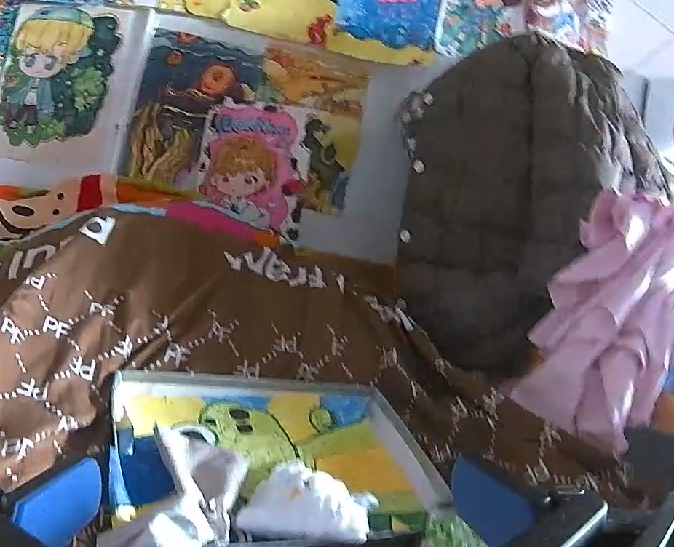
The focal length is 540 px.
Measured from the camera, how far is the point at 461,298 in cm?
96.1

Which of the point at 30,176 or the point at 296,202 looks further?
the point at 296,202

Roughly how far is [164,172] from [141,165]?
0.056 metres

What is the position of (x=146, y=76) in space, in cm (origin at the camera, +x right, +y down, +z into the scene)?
(-41.5, -45.5, 111.9)

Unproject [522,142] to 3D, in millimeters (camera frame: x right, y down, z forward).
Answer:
(343, -242, 940)

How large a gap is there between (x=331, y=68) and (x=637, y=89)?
3.661ft

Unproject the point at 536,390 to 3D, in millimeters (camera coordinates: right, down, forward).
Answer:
(282, 158, 715)

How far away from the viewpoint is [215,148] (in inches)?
46.97

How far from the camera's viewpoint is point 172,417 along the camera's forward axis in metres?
0.600

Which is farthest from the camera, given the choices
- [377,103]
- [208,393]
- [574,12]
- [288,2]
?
[574,12]

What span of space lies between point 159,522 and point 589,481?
472 millimetres

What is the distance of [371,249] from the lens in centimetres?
136.9

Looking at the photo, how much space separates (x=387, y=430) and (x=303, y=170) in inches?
29.24

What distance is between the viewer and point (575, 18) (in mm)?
1436

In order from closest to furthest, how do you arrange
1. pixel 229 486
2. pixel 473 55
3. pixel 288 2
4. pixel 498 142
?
pixel 229 486
pixel 498 142
pixel 473 55
pixel 288 2

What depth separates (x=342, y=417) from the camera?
711mm

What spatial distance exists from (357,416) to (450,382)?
0.516ft

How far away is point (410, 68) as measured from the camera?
131.9cm

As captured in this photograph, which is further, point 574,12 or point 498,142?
point 574,12

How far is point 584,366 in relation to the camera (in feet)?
2.205

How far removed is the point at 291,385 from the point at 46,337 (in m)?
0.321

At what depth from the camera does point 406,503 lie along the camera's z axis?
1.940 feet

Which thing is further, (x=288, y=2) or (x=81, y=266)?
(x=288, y=2)
